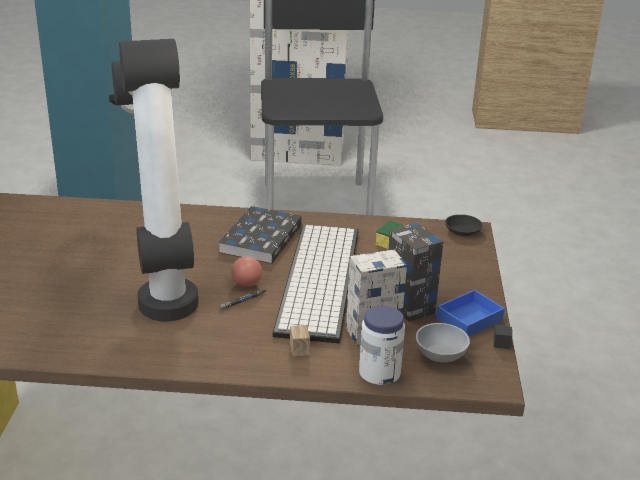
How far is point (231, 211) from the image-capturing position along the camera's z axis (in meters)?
2.218

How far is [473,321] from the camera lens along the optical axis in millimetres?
1843

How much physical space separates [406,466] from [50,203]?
113.2 cm

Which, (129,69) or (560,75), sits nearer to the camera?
(129,69)

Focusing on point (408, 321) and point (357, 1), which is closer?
point (408, 321)

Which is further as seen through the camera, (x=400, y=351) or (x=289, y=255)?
(x=289, y=255)

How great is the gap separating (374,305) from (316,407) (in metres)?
0.977

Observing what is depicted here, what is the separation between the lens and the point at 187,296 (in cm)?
183.1

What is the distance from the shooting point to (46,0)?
2.577 meters

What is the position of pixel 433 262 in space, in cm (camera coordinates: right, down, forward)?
(22.0, 4.4, 179.8)

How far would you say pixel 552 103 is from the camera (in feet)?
14.299

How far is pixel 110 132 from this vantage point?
276.4 centimetres

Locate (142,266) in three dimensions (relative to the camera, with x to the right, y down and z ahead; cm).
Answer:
(-33.6, 5.0, 175.3)

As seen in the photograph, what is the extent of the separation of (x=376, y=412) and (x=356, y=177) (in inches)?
56.93

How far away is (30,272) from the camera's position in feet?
6.412

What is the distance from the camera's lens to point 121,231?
6.948ft

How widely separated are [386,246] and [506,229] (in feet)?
5.271
